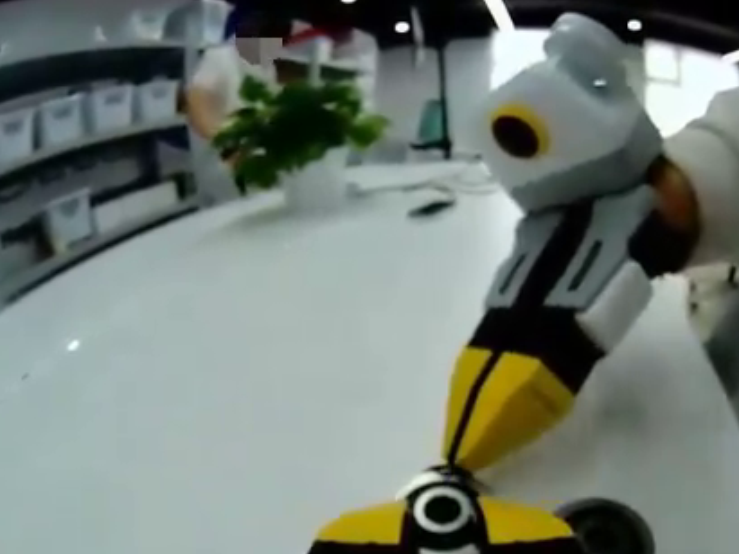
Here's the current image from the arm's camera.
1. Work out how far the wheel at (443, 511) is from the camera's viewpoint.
Maybe 11.1cm.
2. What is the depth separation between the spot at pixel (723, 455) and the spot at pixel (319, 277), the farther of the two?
About 28.9cm.
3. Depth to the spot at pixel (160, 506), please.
Maybe 14.0cm.
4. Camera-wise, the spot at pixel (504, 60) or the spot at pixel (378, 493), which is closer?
The spot at pixel (378, 493), it seems.
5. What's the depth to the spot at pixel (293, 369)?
Maybe 24.0cm.
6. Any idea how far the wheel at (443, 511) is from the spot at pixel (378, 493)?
Around 3.8cm.
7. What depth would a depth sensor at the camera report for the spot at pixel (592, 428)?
About 15.2cm from the camera.
